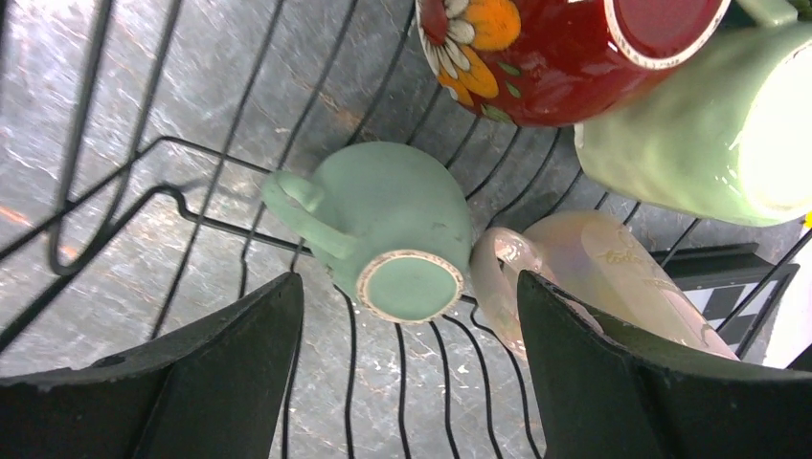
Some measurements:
In relation to the light green mug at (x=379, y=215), is the red glossy cup right or left in the image?
Answer: Right.
Does the light green mug measure under 1 in across?
Answer: No.
In the frame, which way do you look from the light green mug to find the red glossy cup: down or up?
Answer: Up.
